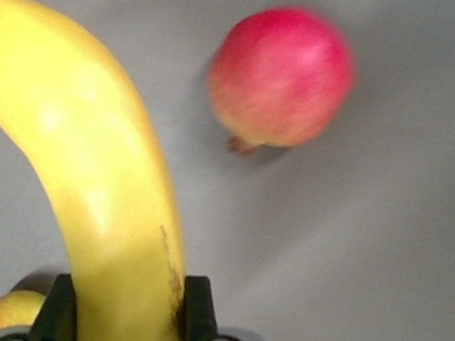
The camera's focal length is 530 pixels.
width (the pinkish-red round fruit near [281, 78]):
8 cm
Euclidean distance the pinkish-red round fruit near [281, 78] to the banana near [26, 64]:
16 cm
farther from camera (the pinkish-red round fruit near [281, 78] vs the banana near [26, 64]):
The pinkish-red round fruit
